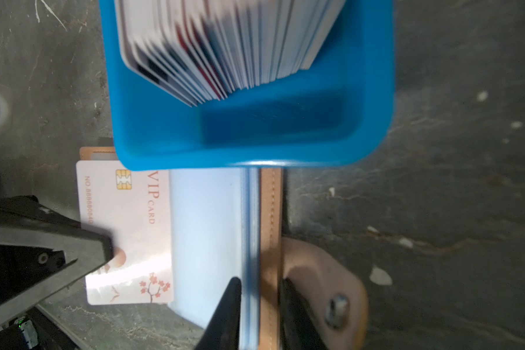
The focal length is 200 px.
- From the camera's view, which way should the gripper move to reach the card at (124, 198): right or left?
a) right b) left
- b)
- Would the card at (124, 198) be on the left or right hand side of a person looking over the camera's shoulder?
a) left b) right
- a)
